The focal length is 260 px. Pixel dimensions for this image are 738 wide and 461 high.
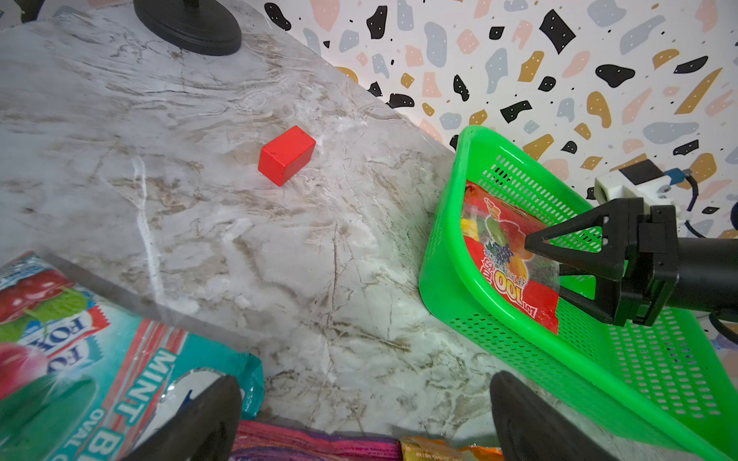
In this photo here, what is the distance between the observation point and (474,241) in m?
0.26

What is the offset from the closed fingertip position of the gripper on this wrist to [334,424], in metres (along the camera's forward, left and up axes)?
(0.087, 0.022, -0.071)

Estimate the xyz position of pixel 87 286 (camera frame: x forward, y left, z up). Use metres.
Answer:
(0.161, 0.173, -0.027)

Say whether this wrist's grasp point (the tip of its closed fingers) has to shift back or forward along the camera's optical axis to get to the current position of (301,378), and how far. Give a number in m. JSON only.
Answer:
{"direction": "forward", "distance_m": 0.093}

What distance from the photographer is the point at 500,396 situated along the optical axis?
0.09 m

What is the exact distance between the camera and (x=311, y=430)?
176 millimetres

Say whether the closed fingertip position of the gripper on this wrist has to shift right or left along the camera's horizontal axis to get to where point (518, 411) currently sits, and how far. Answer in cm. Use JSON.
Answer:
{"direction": "right", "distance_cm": 4.6}

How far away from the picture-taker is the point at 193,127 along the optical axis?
0.25 m

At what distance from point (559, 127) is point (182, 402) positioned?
579 millimetres

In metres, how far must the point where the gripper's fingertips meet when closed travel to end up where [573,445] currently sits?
0.06

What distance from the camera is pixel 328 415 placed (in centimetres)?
18.4

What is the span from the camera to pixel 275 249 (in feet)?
0.75

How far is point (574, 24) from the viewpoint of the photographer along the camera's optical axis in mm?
353

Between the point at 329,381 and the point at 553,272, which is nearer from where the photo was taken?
the point at 329,381

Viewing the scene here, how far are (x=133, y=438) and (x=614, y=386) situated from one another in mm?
291

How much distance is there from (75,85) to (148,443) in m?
0.30

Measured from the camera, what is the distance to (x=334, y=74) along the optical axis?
1.386 ft

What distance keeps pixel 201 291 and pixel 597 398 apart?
33.5cm

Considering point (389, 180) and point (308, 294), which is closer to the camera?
point (308, 294)

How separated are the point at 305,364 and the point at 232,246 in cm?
10.6

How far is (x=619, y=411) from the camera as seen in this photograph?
224mm

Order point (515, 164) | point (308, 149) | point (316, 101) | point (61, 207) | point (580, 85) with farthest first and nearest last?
point (580, 85) > point (316, 101) > point (515, 164) > point (308, 149) > point (61, 207)

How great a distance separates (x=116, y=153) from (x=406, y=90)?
0.41m

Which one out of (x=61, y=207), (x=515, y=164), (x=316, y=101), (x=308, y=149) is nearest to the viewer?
(x=61, y=207)

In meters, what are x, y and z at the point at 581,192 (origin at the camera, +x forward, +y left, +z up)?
(0.497, -0.417, 0.086)

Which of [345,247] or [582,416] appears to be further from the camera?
[582,416]

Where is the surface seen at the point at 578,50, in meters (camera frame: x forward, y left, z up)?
(0.369, -0.305, 0.253)
